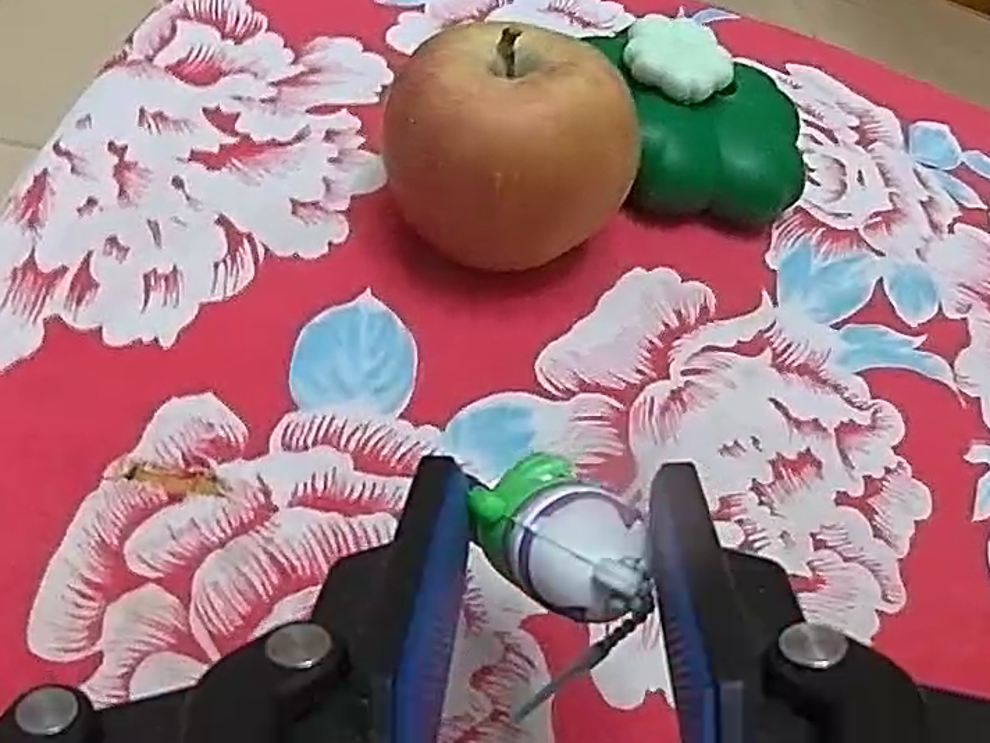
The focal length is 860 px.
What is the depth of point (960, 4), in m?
2.225
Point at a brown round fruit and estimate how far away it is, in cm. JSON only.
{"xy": [512, 132], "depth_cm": 20.2}
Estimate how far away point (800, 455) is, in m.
0.229
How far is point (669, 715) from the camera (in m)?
0.168
